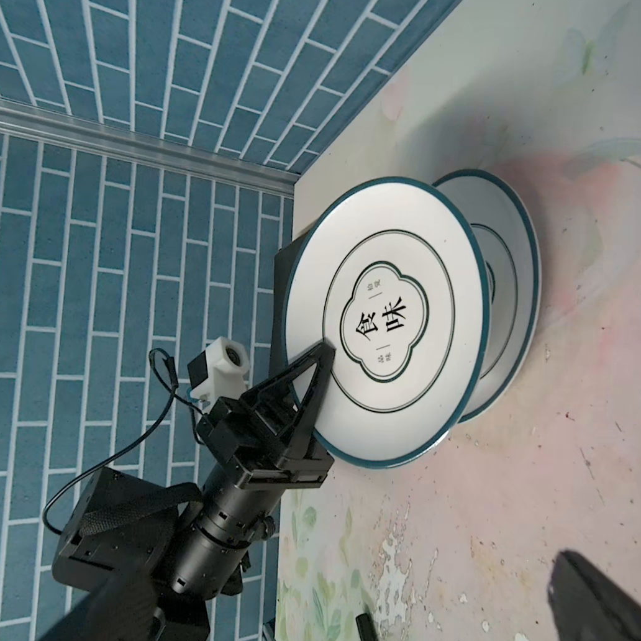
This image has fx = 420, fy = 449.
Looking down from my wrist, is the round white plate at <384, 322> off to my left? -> Nope.
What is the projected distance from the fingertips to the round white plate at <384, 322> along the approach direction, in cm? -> About 19.0 cm.
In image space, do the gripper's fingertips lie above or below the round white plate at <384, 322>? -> Below.
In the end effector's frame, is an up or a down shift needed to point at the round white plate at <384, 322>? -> Down.
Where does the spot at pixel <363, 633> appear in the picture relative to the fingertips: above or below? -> Below.
